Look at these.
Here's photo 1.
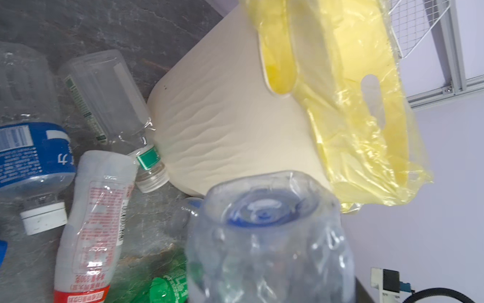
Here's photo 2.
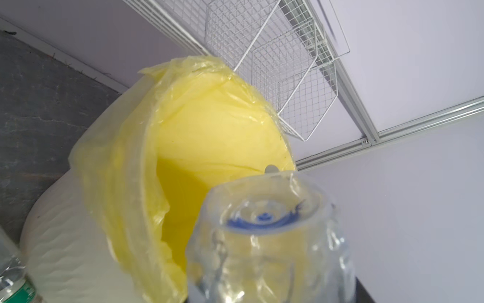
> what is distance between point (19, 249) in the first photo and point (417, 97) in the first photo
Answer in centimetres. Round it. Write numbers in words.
Ninety-four centimetres
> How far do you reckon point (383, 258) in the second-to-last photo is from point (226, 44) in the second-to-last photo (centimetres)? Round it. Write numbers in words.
Seventy-five centimetres
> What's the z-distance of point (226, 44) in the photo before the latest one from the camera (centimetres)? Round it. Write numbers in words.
Twenty-three centimetres
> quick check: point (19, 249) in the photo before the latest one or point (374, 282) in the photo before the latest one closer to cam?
Point (19, 249) in the photo before the latest one
